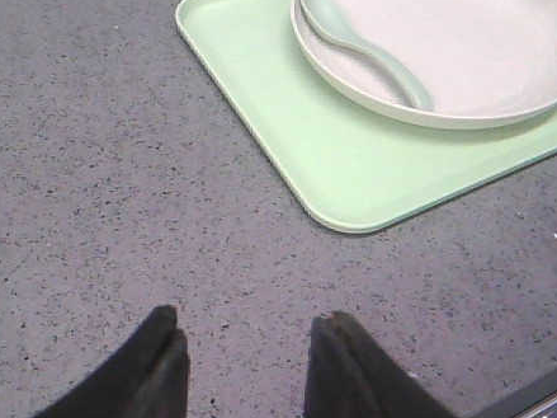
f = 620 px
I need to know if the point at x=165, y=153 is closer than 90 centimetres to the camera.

yes

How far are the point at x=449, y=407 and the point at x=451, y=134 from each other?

~19.4 centimetres

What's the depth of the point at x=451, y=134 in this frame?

~43.3 centimetres

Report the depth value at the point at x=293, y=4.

~47.8 centimetres

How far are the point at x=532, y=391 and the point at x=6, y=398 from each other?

~26.5 centimetres

